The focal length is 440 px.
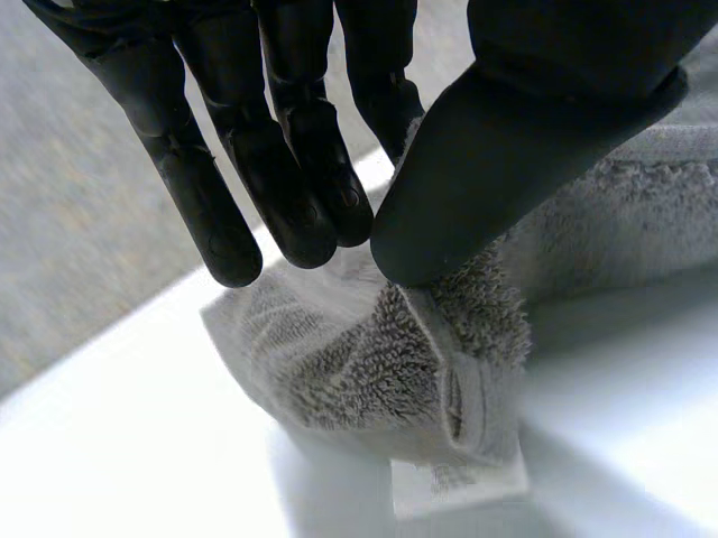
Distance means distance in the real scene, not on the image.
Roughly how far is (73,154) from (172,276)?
0.658 ft

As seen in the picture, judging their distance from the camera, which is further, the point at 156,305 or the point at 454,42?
the point at 454,42

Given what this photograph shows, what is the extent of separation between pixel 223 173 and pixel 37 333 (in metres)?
0.330

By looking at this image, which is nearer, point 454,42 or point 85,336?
point 85,336

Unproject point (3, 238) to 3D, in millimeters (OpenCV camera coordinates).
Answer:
(-448, -44, 549)

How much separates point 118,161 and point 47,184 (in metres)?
0.088

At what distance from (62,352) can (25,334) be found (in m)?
0.049

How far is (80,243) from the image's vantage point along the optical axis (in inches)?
23.03

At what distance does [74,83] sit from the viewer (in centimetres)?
55.0

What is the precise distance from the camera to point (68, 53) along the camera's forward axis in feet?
1.783

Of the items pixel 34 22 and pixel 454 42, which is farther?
pixel 454 42

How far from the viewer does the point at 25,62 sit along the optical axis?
1.727 ft

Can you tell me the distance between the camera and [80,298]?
1.958 feet

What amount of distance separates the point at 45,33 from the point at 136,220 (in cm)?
24.2

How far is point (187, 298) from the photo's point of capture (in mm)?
552

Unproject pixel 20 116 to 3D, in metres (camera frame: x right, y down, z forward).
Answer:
(-0.415, -0.192, 0.533)

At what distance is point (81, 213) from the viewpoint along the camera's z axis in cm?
57.9

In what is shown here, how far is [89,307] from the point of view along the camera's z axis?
603 mm

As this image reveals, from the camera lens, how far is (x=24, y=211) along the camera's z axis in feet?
1.813

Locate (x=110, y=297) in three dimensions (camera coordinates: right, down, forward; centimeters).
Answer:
(-34.9, 3.5, 61.2)

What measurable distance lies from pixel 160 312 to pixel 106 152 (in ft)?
0.743
